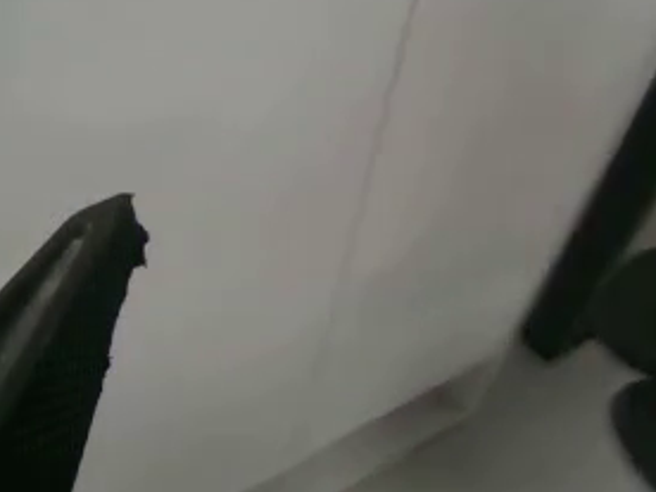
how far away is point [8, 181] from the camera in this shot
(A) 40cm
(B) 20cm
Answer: B
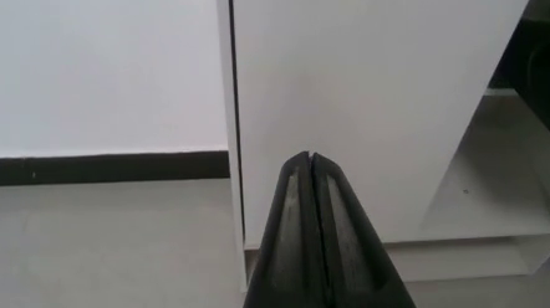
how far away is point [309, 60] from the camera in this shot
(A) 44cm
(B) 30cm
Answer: B
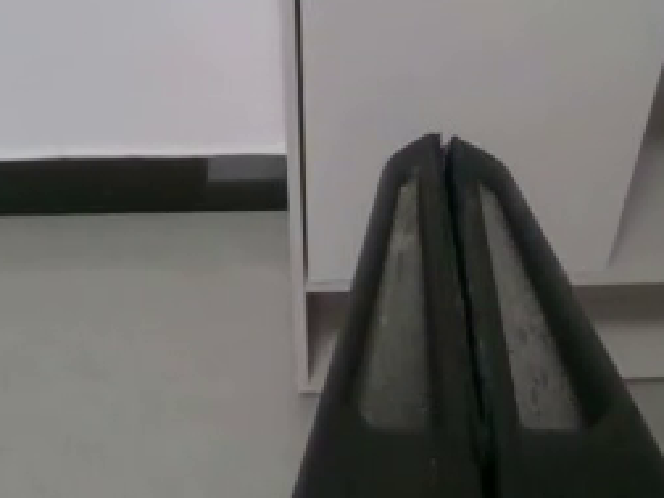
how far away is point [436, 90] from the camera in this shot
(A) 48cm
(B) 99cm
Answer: A
